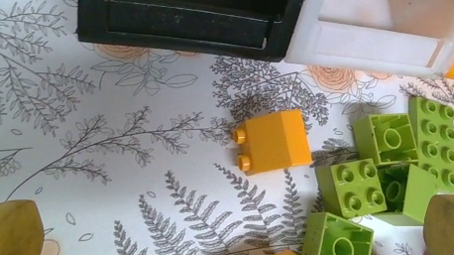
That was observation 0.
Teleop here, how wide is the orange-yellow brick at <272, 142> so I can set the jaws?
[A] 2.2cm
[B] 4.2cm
B
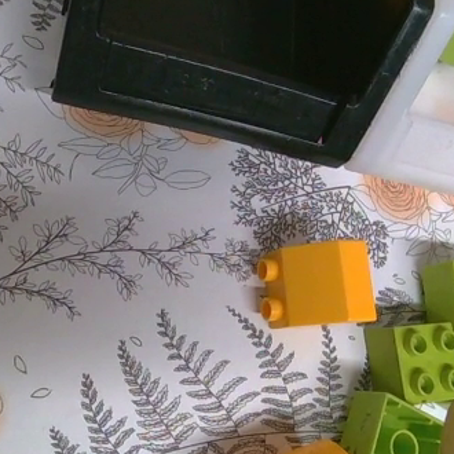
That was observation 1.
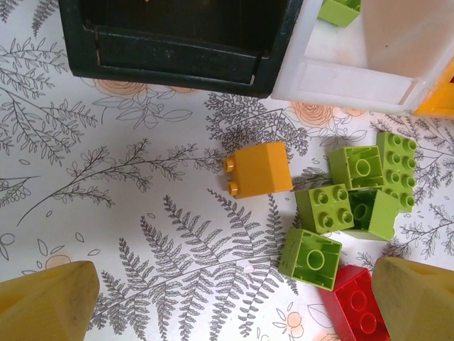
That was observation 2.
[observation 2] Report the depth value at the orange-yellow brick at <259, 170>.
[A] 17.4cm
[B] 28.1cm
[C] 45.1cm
A
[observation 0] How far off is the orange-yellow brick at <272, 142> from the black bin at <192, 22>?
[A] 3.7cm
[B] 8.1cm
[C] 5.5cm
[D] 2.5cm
B
